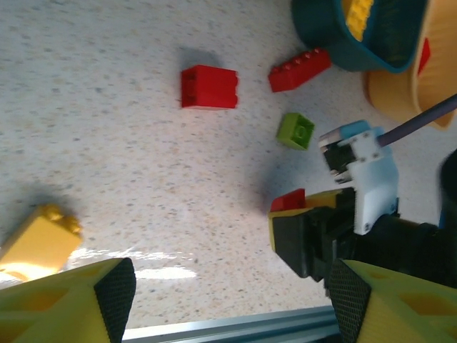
distance from fingertips to the teal tray at (388, 46): 37 centimeters
the yellow lego at (38, 249) ahead of fingertips along the gripper's pointing direction: 6 centimeters
forward gap from the jaw tips along the gripper's pointing direction to the green studded plastic brick at (295, 130): 22 centimeters
lateral move to align with the yellow lego at (38, 249): left 12 centimeters
the green studded plastic brick at (295, 130) L/R of the gripper: right
